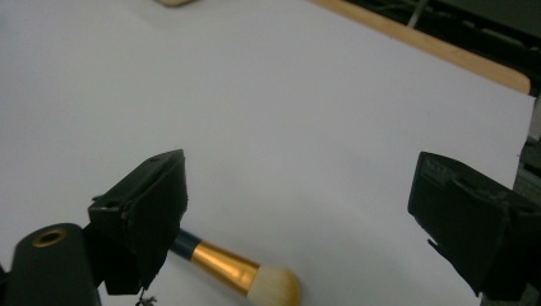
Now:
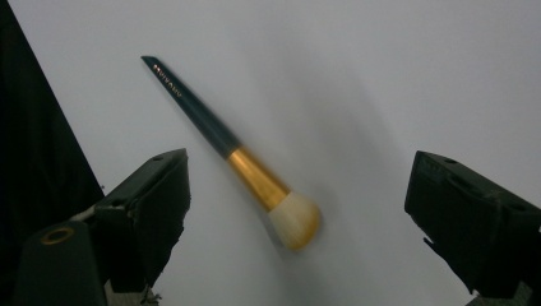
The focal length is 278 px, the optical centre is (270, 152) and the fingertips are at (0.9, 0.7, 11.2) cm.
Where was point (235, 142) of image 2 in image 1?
[194, 239]
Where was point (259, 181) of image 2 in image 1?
[227, 266]
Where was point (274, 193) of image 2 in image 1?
[245, 271]
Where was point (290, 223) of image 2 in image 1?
[269, 294]
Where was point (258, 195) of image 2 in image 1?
[230, 280]
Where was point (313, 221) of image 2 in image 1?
[291, 285]
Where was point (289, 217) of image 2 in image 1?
[265, 288]
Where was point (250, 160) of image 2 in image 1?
[213, 250]
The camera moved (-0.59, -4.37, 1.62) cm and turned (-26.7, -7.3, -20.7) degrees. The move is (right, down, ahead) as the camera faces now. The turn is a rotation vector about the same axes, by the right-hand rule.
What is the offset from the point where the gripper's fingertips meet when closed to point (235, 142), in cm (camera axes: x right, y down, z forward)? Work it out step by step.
Same point in image 1: (194, 239)
Lens distortion: small
Without the rotation = (194, 239) rotated by (26.7, 7.3, 20.7) degrees = (230, 84)
Shift in y = 84 - 142 = -58 px
Pixels from centre = 84 - 152 = -68 px
Depth = (focal length × move down - pixels from centre × move ahead) / shift = (278 × (-4.37) - (-68) × 1.62) / (-58) = (-1214.86 - (-110.16)) / (-58) = -1104.7 / (-58) = 19.0 cm
Right of the camera = (x - centre x) × depth / focal length = (235 - 270) × 19.0 / 278 = -2.4 cm
Down from the camera = (y - centre y) × depth / focal length = (142 - 152) × 19.0 / 278 = -0.7 cm
From the fingertips = (right, down, depth) - fingertips = (-2.4, -0.7, 19.0) - (0.9, 0.7, 11.2) = (-3.3, -1.4, 7.8) cm
Between the fingers? no
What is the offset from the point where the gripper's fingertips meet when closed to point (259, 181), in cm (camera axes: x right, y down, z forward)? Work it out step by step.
Same point in image 1: (227, 266)
Lens distortion: small
Without the rotation = (227, 266) rotated by (26.7, 7.3, 20.7) degrees = (252, 118)
Shift in y = 118 - 181 = -63 px
Pixels from centre = 118 - 152 = -34 px
Depth = (focal length × move down - pixels from centre × move ahead) / shift = (278 × (-4.37) - (-34) × 1.62) / (-63) = (-1214.86 - (-55.08)) / (-63) = -1159.78 / (-63) = 18.4 cm
Right of the camera = (x - centre x) × depth / focal length = (259 - 270) × 18.4 / 278 = -0.7 cm
Down from the camera = (y - centre y) × depth / focal length = (181 - 152) × 18.4 / 278 = 1.9 cm
From the fingertips = (right, down, depth) - fingertips = (-0.7, 1.9, 18.4) - (0.9, 0.7, 11.2) = (-1.6, 1.2, 7.2) cm
Between the fingers? no
